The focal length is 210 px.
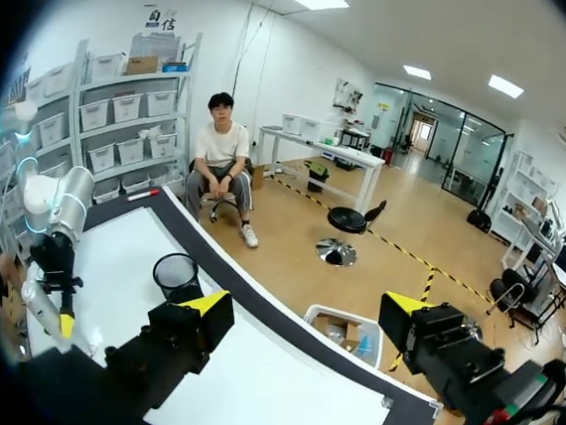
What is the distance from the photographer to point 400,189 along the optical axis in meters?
3.708

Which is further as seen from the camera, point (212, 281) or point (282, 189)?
point (282, 189)

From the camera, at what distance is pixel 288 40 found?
2623 millimetres

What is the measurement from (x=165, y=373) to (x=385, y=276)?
1861mm

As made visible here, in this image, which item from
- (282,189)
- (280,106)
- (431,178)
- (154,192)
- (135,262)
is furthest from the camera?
(431,178)

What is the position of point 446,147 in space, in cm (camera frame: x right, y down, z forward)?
(453.8, -191.5, 436.7)

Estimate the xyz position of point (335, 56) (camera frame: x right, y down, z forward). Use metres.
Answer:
(1.019, -3.380, 3.472)

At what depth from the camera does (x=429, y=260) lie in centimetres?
180.0

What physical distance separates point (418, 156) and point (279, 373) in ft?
21.224

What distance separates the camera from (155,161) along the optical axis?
5.732 feet

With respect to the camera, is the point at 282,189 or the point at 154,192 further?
the point at 282,189

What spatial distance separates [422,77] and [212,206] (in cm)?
556.6

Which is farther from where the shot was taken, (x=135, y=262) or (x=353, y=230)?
(x=353, y=230)

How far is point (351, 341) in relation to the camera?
79.1cm

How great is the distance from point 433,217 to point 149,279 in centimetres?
362.1

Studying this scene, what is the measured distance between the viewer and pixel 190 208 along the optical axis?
1.628 m

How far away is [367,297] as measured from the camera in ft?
4.521

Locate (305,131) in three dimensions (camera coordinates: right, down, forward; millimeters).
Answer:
(241, -923, 2251)

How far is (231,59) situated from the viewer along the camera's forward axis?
2259 mm

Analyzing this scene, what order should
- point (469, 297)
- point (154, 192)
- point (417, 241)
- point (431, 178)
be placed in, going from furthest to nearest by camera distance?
1. point (431, 178)
2. point (417, 241)
3. point (469, 297)
4. point (154, 192)

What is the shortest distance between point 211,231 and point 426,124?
6.106m

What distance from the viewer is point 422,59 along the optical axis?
259.7cm

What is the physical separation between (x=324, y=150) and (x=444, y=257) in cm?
186.8
